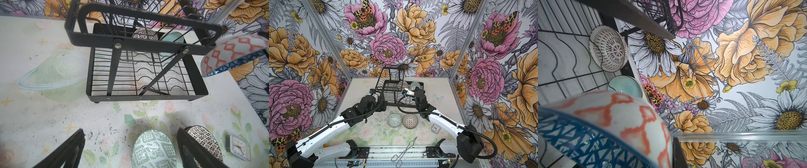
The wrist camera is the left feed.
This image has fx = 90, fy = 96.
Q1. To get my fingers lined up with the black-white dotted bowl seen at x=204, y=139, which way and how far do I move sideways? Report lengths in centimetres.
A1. 22.3 centimetres right

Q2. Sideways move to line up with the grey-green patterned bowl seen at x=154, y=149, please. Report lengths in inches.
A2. 2.8 inches right

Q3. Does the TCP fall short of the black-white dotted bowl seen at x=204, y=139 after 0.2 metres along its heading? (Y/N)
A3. N

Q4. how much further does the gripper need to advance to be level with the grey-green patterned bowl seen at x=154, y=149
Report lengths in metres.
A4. around 0.106 metres

